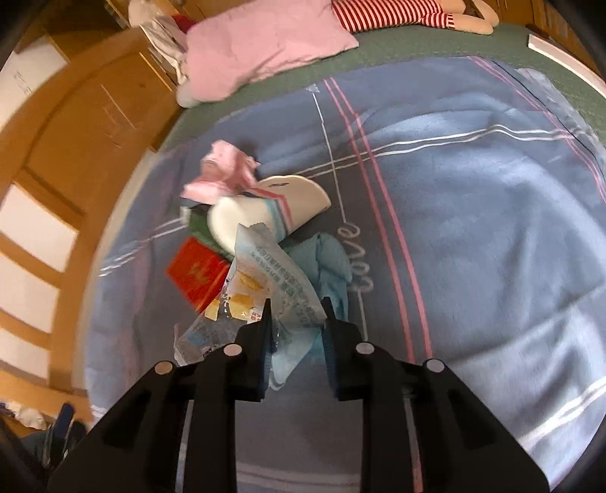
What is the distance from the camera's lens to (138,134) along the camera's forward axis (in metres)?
0.516

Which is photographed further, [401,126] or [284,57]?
[284,57]

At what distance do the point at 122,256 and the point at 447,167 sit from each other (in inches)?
21.39

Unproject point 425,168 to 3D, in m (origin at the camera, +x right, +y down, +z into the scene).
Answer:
(0.125, -0.078, 0.201)

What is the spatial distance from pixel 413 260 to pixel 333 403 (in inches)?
5.00

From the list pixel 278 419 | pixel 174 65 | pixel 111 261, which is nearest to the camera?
pixel 278 419

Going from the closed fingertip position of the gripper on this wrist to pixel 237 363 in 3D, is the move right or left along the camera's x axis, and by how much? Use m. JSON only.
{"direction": "left", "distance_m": 0.023}

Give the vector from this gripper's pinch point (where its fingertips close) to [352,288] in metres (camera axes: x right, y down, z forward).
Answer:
(0.041, -0.002, 0.053)

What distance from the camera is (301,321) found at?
10.7 cm

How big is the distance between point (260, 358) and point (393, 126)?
277 millimetres

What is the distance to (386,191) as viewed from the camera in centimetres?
20.8

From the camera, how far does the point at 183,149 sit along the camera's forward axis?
1.519 ft

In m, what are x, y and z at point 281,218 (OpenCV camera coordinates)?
(-0.015, -0.021, 0.178)

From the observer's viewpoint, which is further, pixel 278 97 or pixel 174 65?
pixel 174 65

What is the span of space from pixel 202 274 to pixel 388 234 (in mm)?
182

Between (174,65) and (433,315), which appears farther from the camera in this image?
(174,65)

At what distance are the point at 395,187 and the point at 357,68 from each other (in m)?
0.338

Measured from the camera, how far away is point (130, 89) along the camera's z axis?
0.459 m

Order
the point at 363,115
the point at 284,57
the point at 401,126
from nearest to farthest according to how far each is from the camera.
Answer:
the point at 401,126 < the point at 363,115 < the point at 284,57

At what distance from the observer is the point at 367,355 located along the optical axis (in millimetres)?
72

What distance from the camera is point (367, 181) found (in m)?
0.222

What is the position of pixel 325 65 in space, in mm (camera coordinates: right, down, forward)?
(56, -415, 418)

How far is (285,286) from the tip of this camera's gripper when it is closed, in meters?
0.024

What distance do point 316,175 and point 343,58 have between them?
403mm

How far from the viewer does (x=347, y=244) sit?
0.202m

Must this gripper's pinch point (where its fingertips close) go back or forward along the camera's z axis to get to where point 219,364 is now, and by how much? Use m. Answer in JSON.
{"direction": "back", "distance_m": 0.062}

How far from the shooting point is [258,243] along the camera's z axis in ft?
0.402
